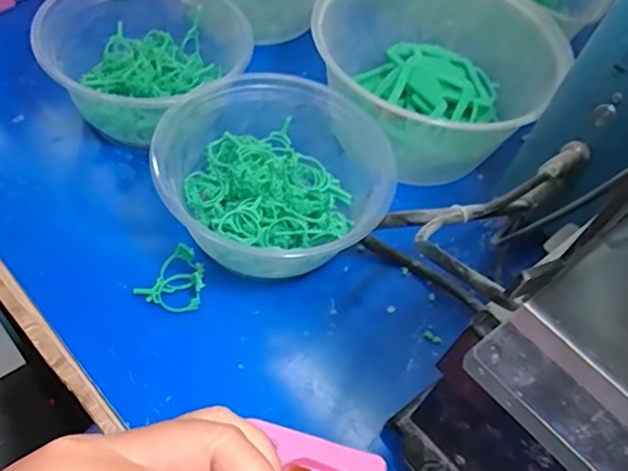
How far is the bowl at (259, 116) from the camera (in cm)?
34.6
